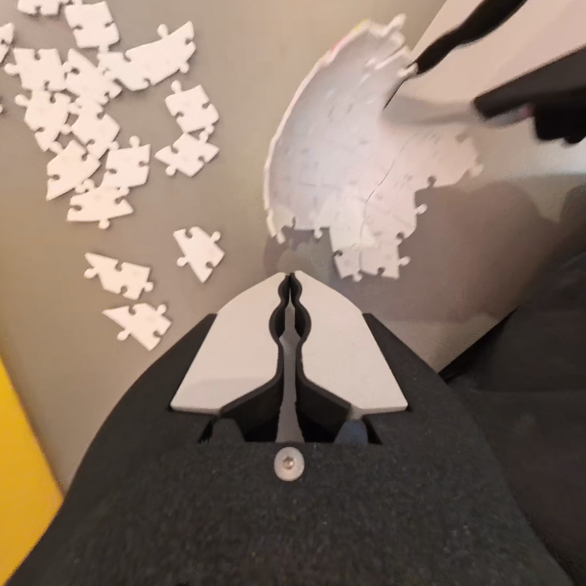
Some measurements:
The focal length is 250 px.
<question>I need to know: is the spot at x=544, y=502 nearer the camera than the spot at x=533, y=201 is? Answer yes or no.</question>
<answer>Yes</answer>
<question>Please tell me the depth of the spot at x=29, y=167 as seen from the camera. In centimeters, please. Write numbers in words.</question>
<answer>Seventeen centimetres</answer>
<question>Depth reading at the spot at x=262, y=276? In centimeters, please. Write numbers in words.</question>
<answer>Eighteen centimetres</answer>
<question>Estimate depth: the spot at x=331, y=198. In centimeters, please. Write numbers in words.</question>
<answer>Eighteen centimetres</answer>
<question>Distance of the spot at x=31, y=58 from the lens? In centimeters, please. Write numbers in words.</question>
<answer>Seventeen centimetres</answer>
<question>Where along the depth axis is the spot at x=210, y=89, counting from the camera? In centimeters, please. Write numbers in words.</question>
<answer>Eighteen centimetres</answer>
